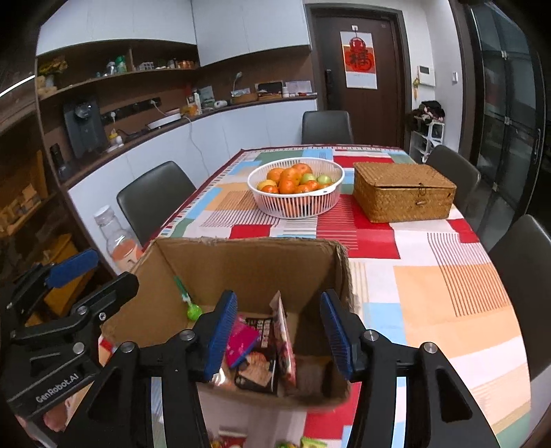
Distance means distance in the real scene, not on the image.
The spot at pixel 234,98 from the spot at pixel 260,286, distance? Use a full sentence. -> distance from the spot at pixel 234,98 to the spot at pixel 260,286 is roughly 80.1in
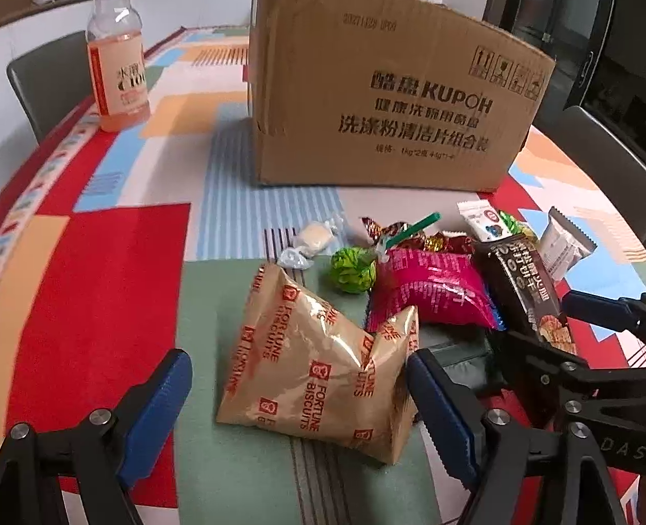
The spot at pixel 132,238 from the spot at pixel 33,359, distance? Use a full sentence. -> distance from the spot at pixel 132,238 to the spot at pixel 33,359 is roughly 3.9in
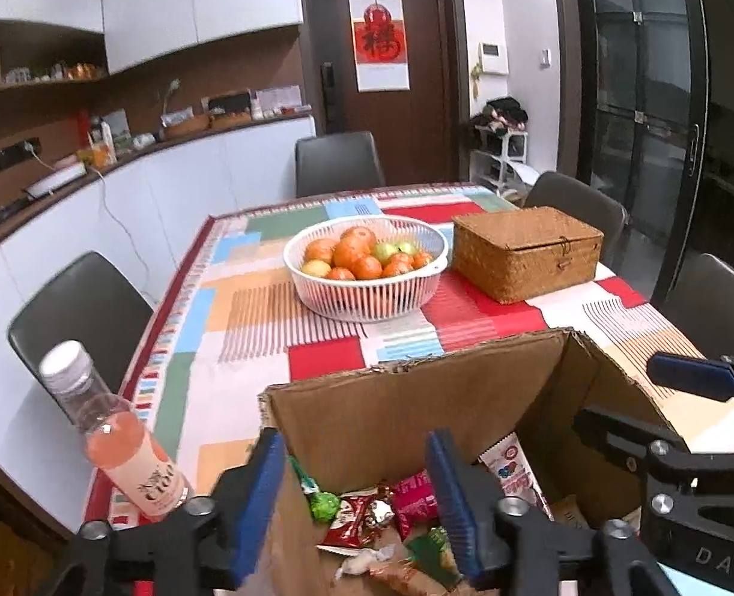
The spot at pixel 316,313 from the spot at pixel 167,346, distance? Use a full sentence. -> distance from the spot at pixel 316,313 to the spot at pixel 167,346 is roughly 9.2in
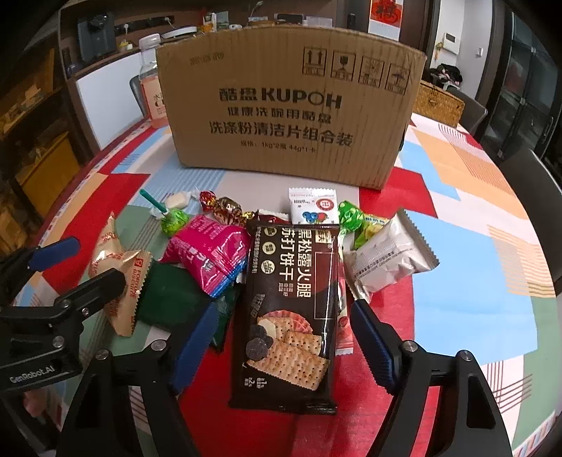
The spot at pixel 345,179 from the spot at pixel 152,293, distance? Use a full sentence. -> distance from the spot at pixel 345,179 to the spot at pixel 152,293 is roughly 7.9in
